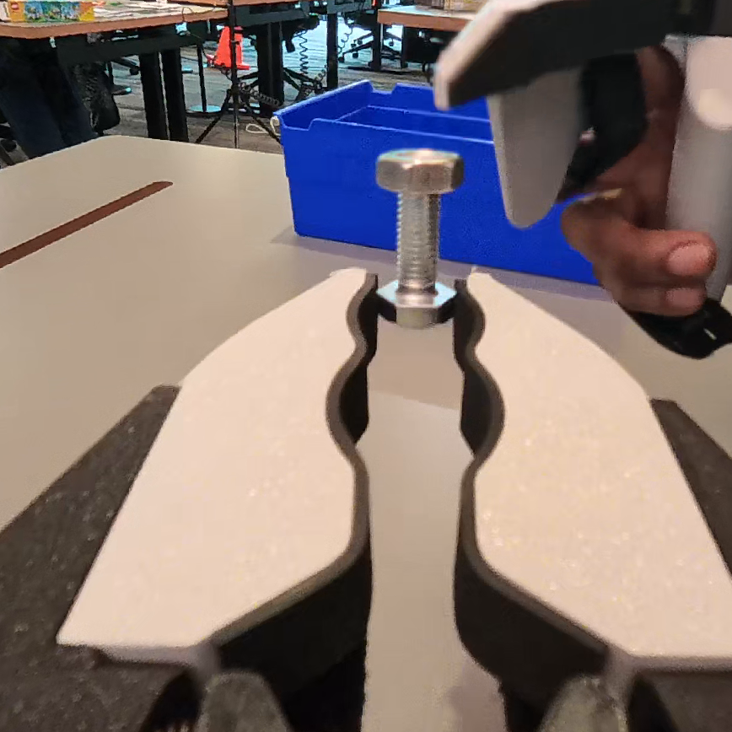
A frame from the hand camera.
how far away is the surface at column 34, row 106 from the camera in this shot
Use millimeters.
2789 mm
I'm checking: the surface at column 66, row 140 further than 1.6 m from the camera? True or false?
true
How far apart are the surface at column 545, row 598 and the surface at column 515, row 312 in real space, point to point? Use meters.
0.054 m
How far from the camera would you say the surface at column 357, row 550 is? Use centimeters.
7.4 cm
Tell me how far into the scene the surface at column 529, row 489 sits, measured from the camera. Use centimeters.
8.0 cm
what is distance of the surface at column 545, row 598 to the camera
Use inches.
2.7 in
